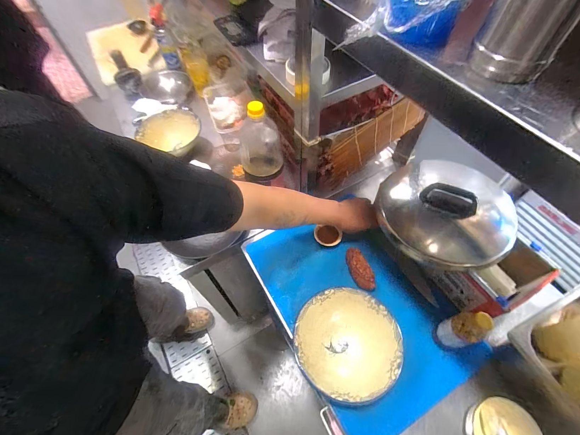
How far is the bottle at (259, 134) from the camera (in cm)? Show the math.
Edge pixels: (255, 100), (264, 179)
Actual span ≈ 18.3 cm
Span in the image = sqrt((264 - 255)^2 + (179 - 100)^2) = 80 px
Focal length ≈ 280 px
Distance = focal length * actual span / span in the image = 280 * 18.3 / 80 = 64.0 cm
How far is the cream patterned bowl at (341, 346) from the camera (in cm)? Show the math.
Edge pixels: (348, 287), (348, 404)
Actual span ≈ 23.3 cm
Span in the image = 404 - 287 = 117 px
Distance = focal length * actual span / span in the image = 280 * 23.3 / 117 = 55.8 cm
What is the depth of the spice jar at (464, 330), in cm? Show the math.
Edge pixels: (436, 339), (493, 320)
Actual span ≈ 11.3 cm
Span in the image = sqrt((493 - 436)^2 + (339 - 320)^2) = 60 px
Distance = focal length * actual span / span in the image = 280 * 11.3 / 60 = 52.7 cm
